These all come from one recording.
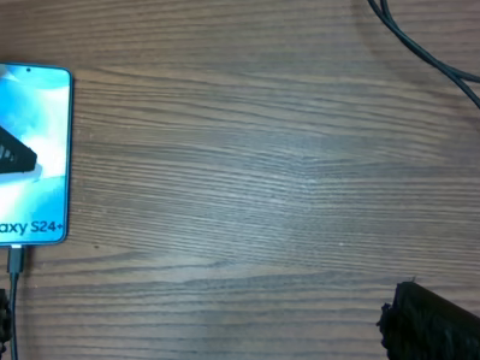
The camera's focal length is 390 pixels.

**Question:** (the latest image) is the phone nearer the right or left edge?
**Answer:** Left

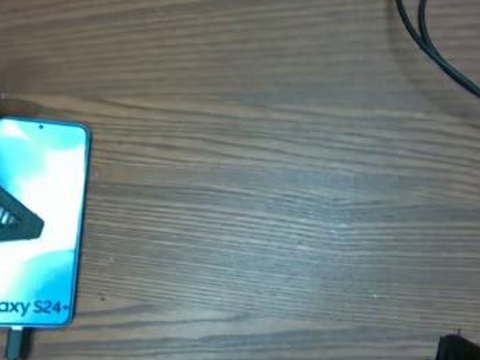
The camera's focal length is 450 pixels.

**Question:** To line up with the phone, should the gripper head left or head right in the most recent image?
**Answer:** Left

